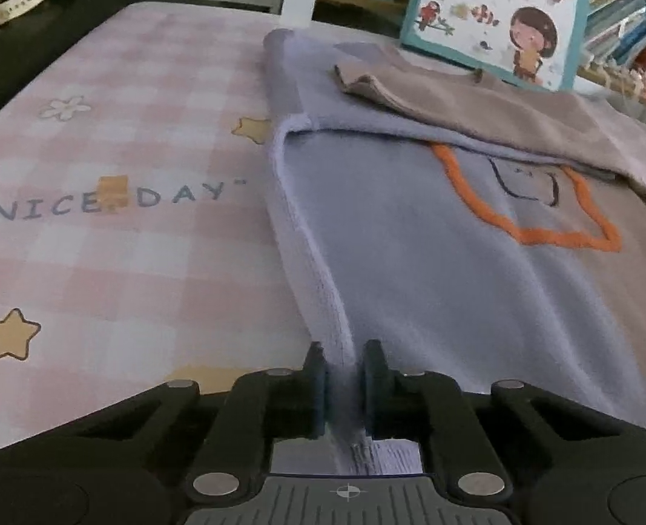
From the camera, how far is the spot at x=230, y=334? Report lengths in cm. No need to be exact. That's 17cm.
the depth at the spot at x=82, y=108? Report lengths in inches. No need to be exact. Looks like 10in.
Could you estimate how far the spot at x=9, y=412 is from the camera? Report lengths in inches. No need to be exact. 5in from the camera.
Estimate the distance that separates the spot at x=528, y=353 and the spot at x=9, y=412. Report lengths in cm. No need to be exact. Best guess: 21cm.
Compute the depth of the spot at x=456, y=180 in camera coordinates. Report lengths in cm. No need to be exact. Roughly 27cm.
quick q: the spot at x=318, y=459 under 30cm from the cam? Yes
